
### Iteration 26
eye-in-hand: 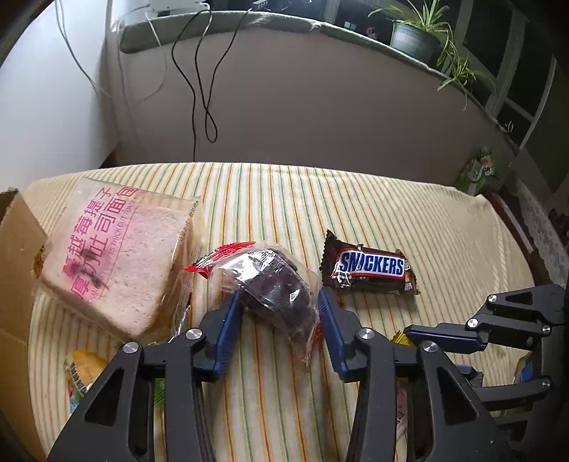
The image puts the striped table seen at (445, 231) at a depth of 7.8 inches.
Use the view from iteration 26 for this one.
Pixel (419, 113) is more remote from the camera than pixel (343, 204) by 9.8 inches.

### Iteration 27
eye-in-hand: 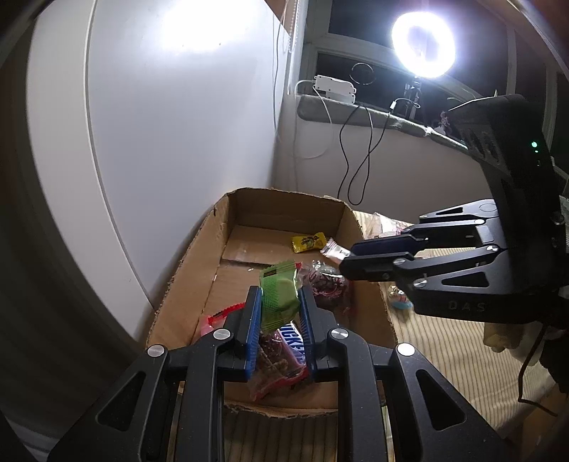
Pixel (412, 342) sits 7.3 inches from the camera.
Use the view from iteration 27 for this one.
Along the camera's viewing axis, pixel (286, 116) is 23.2 inches out.

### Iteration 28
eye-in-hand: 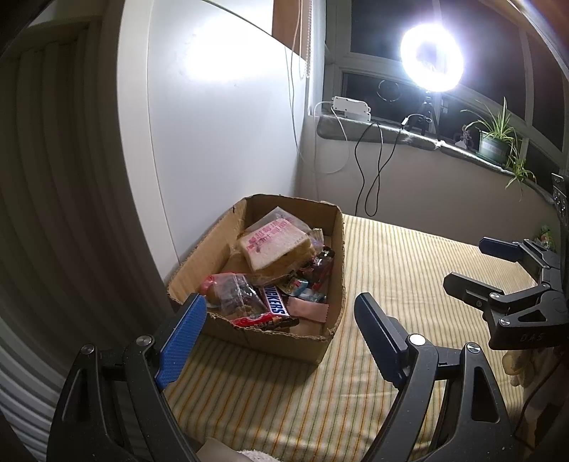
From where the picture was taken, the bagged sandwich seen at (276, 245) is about 10.4 inches away.
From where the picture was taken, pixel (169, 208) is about 8.8 inches away.
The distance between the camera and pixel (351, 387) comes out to 6.7 inches.
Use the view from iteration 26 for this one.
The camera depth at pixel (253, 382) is 3.8 inches.
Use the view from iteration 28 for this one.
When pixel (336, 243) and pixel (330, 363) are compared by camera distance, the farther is pixel (336, 243).
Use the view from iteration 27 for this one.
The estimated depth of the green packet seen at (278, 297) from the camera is 4.6 inches.
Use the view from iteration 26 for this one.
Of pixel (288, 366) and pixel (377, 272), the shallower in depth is pixel (288, 366).
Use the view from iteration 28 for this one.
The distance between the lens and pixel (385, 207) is 28.2 inches.
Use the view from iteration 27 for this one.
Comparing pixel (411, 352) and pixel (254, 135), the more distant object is pixel (254, 135).
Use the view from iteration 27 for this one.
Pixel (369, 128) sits 22.0 inches from the camera.
